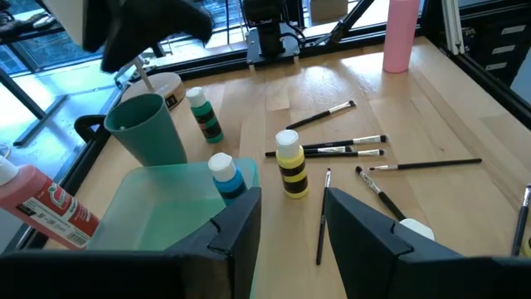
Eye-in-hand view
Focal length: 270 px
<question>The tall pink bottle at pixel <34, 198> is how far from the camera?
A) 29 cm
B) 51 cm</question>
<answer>A) 29 cm</answer>
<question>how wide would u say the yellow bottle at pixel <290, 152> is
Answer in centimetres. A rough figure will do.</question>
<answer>3 cm.</answer>
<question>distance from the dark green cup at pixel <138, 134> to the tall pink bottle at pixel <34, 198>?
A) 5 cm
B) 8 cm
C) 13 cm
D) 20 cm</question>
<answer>C) 13 cm</answer>
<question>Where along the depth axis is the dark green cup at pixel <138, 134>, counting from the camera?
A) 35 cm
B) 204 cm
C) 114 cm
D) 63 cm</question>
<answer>A) 35 cm</answer>
